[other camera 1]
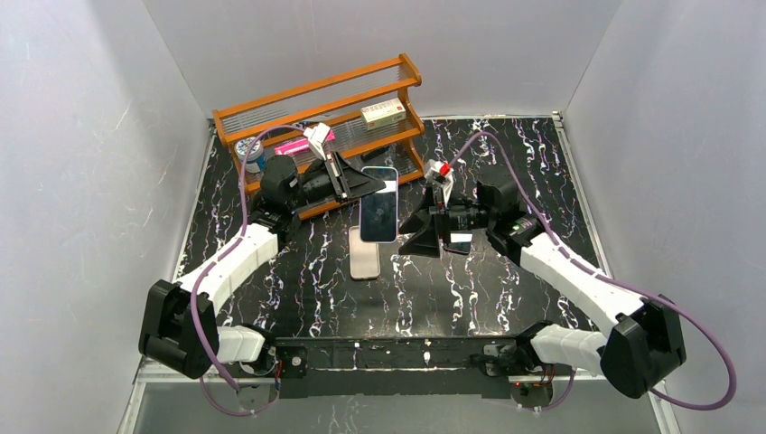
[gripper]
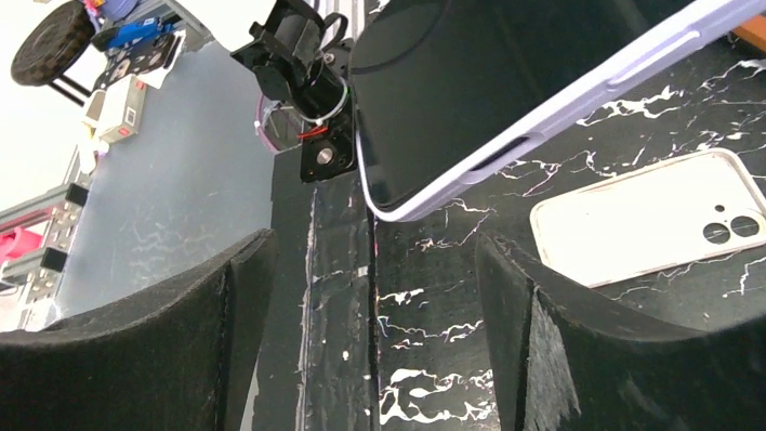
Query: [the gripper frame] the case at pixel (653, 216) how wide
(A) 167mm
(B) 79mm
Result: (B)
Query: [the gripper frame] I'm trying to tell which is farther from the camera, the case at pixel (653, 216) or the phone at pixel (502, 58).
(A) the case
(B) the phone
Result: (A)
